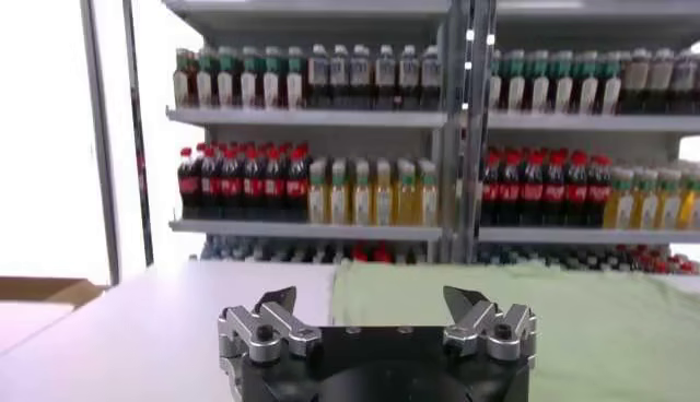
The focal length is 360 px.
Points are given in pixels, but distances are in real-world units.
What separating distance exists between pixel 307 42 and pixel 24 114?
5.829 ft

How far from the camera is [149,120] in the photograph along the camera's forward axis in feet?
5.736

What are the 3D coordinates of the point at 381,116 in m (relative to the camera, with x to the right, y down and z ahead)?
(0.062, -0.196, 0.801)

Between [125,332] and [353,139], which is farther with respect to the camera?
[353,139]

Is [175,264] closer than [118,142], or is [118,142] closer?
[175,264]

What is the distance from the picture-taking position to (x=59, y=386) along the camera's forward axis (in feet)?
1.042

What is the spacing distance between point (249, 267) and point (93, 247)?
1921 mm

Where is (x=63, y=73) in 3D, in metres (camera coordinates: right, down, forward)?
(-1.443, -0.650, 1.771)

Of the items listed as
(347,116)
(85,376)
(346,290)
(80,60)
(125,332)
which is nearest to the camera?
(85,376)

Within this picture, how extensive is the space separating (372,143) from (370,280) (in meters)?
0.593

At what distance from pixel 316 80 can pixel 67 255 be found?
2.009 meters

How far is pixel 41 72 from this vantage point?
1.773 m

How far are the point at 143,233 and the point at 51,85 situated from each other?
51.20 inches

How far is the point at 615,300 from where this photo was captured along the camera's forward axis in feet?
1.558

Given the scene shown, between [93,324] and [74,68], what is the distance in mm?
1914

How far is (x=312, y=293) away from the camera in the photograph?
1.591 feet

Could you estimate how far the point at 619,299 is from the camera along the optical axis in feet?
1.558

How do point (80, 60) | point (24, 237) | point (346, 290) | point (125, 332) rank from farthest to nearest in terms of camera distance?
point (24, 237) → point (80, 60) → point (346, 290) → point (125, 332)

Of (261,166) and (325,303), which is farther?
(261,166)

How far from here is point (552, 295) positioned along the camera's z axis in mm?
486

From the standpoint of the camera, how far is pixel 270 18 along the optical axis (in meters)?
0.859

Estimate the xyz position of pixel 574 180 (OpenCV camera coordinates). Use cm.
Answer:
(51.2, -5.4, 82.3)

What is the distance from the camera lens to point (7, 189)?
191.4cm
